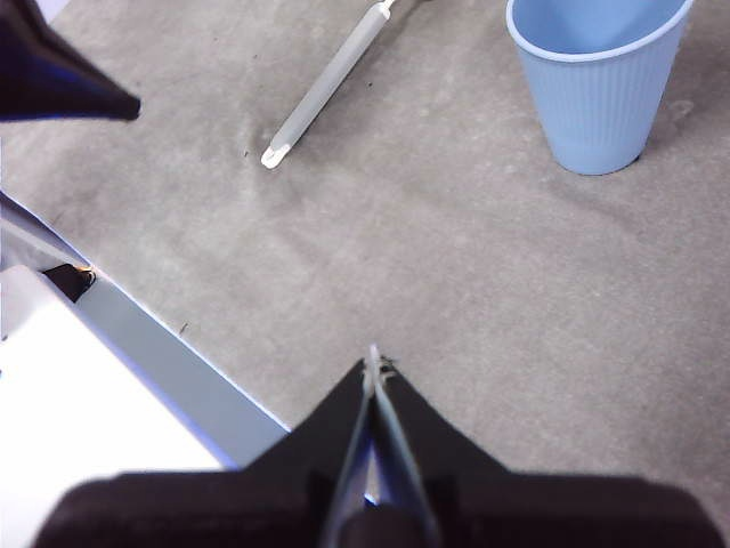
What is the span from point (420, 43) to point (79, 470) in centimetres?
40.9

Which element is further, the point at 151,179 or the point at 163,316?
the point at 151,179

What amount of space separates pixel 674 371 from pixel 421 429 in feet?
0.715

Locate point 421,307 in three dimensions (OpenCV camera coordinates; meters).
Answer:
(0.030, 0.022, 0.322)

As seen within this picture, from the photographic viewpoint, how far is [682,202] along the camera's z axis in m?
0.291

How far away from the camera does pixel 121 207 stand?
0.467m

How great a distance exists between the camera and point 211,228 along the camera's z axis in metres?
0.416

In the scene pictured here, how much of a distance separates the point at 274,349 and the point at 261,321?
0.025 m

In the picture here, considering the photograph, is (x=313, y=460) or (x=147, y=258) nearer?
(x=313, y=460)

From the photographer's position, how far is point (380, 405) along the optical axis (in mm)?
109

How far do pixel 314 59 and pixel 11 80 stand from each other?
304 mm

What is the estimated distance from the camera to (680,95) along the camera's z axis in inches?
12.54

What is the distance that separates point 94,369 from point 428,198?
11.18 inches

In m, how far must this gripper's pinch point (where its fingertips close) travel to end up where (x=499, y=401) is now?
0.169

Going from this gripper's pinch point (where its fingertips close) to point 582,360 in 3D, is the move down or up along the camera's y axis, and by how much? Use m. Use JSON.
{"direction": "down", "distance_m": 0.021}

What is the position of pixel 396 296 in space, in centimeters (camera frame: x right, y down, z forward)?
(1.4, 1.5, 33.2)

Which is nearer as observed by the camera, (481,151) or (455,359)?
(455,359)

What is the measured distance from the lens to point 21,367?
1.392ft

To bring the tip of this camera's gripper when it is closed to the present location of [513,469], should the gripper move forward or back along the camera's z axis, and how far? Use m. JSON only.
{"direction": "forward", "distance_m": 0.131}

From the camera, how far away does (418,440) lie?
89 mm

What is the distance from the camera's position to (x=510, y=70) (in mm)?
375

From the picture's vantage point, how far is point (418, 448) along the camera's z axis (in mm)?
86

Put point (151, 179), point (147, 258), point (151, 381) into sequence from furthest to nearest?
point (151, 179) > point (147, 258) > point (151, 381)

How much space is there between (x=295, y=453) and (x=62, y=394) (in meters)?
0.390

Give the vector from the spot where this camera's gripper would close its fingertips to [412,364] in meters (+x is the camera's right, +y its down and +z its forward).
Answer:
(0.023, 0.030, 0.174)

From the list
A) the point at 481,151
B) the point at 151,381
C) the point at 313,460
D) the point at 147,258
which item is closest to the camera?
the point at 313,460

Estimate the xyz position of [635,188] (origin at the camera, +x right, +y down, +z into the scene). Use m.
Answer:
(0.154, -0.049, 0.304)
